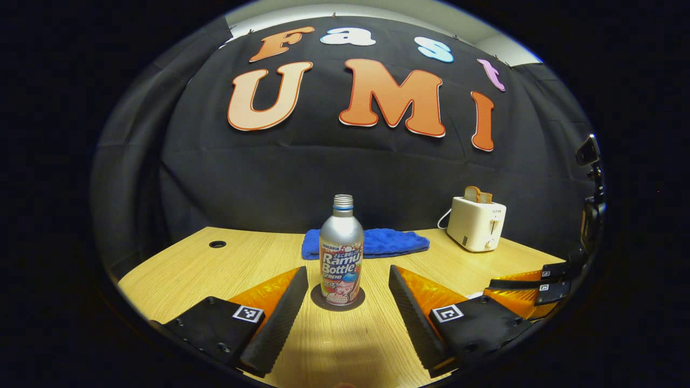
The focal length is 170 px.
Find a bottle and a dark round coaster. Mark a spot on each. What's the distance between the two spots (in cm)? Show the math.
Bottle: pixel (341, 236), depth ≈ 19.8 cm
Dark round coaster: pixel (317, 297), depth ≈ 23.5 cm
Gap in the image plane ≈ 13.9 cm
Depth gap = 23.5 − 19.8 = 3.7 cm
Distance = √(gap in the image plane² + depth gap²) = √(13.9² + 3.7²) = 14.4 cm
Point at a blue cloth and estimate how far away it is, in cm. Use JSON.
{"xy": [389, 243], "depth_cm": 42.8}
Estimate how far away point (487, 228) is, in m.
0.361
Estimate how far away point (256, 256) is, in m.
0.352
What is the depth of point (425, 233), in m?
0.557
